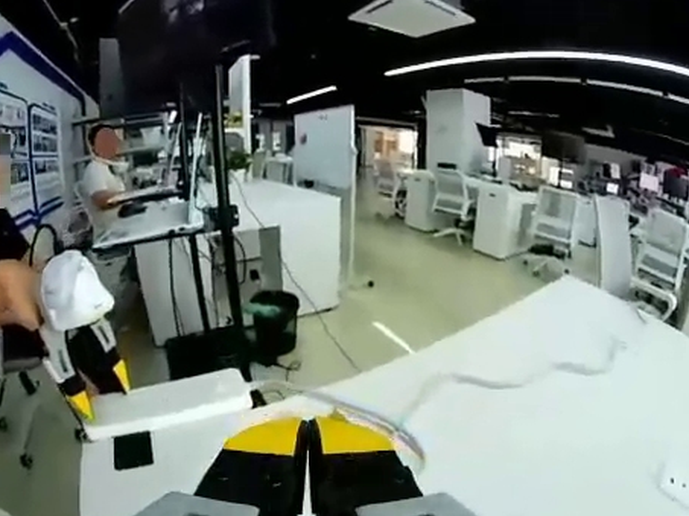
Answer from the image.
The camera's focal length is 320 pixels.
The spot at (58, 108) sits 243.3 cm from the camera.
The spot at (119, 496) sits 18.9 cm from the camera.
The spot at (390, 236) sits 381.9 cm from the camera.
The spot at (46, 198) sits 223.1 cm from the camera.
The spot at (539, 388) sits 38.3 cm from the camera.
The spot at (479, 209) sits 322.7 cm from the camera.
